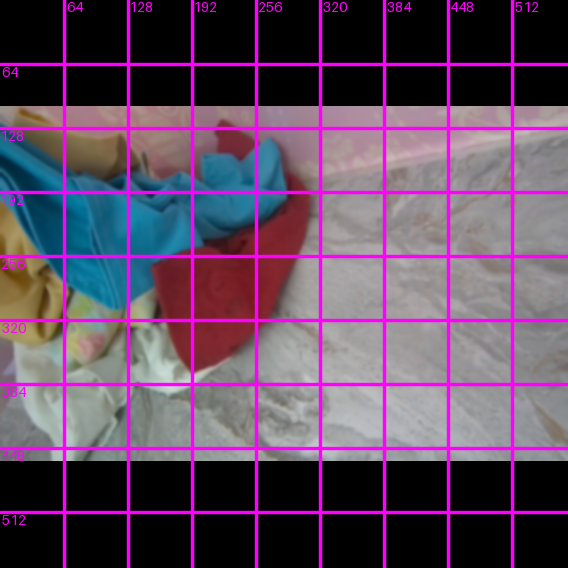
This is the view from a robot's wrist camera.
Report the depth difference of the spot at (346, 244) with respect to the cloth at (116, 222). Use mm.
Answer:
122
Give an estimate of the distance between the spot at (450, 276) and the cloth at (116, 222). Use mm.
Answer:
317
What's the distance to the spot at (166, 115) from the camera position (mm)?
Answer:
525
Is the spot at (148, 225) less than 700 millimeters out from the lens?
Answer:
yes
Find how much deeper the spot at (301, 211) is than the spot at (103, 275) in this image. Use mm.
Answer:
142
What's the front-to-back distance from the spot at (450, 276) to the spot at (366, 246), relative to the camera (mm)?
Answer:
70
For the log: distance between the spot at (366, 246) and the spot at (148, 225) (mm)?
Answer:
241
